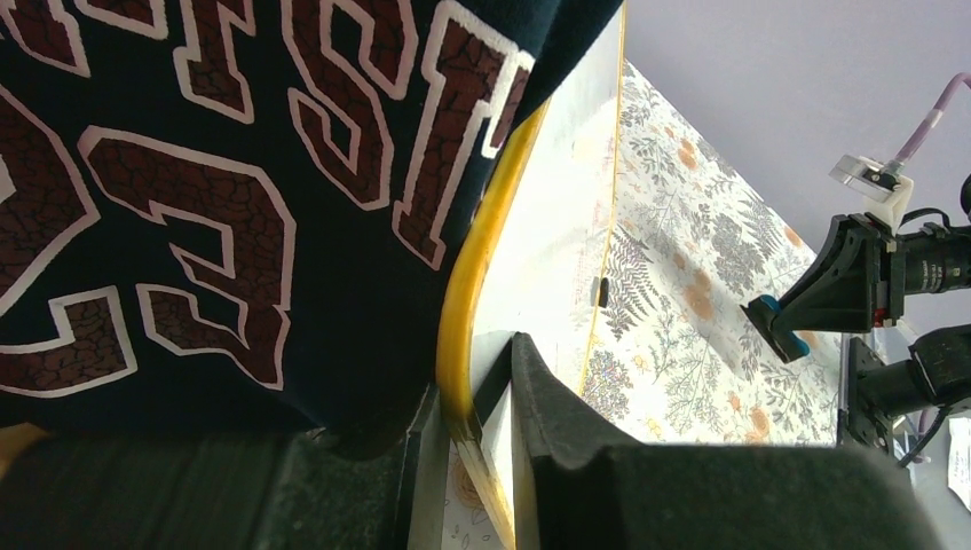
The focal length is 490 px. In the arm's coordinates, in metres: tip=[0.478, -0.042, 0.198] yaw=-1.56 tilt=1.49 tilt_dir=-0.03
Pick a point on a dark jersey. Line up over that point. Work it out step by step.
Dark jersey: pixel (251, 143)
Spot straight below the gripper: (479, 343)
Offset right in the picture ≈ -0.074 m
Offset up in the picture ≈ 0.023 m
Picture right, in the arm's axes = (cos(yaw), sin(yaw)) = (cos(-1.56), sin(-1.56)) = (0.011, -1.000)
Picture up, in the arm's axes = (-sin(yaw), cos(yaw)) = (1.000, 0.011)
Move = offset right · picture right + offset up · picture up = -0.074 · (0.011, -1.000) + 0.023 · (1.000, 0.011) = (0.022, 0.074) m
Goal = tip + move = (0.478, -0.042) + (0.022, 0.074) = (0.500, 0.032) m
Length of the move = √(0.022² + 0.074²) = 0.077 m
Lined up before the move (within 0.02 m)? 0.077 ≥ 0.02, so no
